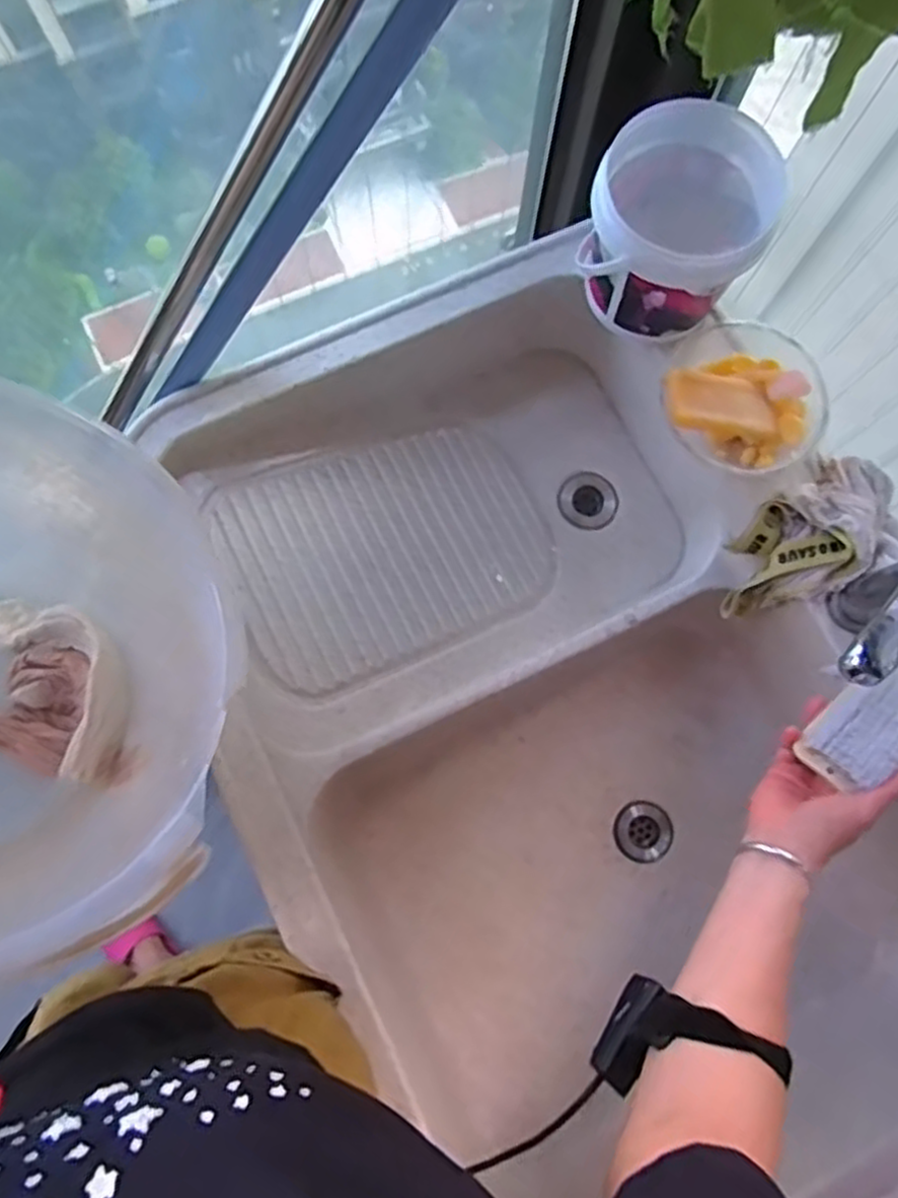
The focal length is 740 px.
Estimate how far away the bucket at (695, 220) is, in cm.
64.5
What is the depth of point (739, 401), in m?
0.63
